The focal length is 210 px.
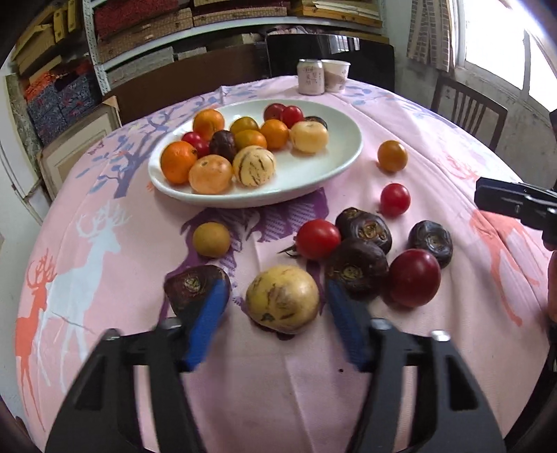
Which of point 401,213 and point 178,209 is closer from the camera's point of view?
point 401,213

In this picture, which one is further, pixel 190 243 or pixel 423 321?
pixel 190 243

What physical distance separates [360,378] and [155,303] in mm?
150

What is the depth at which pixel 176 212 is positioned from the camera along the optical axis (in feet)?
0.655

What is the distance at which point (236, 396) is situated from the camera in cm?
9.6

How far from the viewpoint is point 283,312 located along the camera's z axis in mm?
101

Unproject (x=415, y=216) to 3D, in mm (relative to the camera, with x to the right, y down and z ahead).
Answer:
(132, -12, 171)

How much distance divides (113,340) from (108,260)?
0.480 feet

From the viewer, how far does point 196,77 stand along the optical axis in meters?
0.870

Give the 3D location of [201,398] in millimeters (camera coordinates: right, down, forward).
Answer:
(-44, 102, 94)

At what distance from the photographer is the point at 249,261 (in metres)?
0.158

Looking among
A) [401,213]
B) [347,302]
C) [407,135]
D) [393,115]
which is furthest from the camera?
[393,115]

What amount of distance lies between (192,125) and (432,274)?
0.313 metres

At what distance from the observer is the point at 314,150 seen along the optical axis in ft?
0.733

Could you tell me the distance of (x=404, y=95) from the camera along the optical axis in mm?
1178

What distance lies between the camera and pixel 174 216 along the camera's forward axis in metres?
0.196

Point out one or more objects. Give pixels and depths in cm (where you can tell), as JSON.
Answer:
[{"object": "small yellow fruit", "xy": [211, 239], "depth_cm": 15.0}, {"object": "yellow striped melon", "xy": [283, 300], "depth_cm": 10.2}, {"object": "dark fruit", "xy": [190, 288], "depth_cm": 12.3}, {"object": "white plate", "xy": [313, 174]}, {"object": "dark red plum", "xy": [413, 278], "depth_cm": 10.6}]

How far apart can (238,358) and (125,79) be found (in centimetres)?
134.5
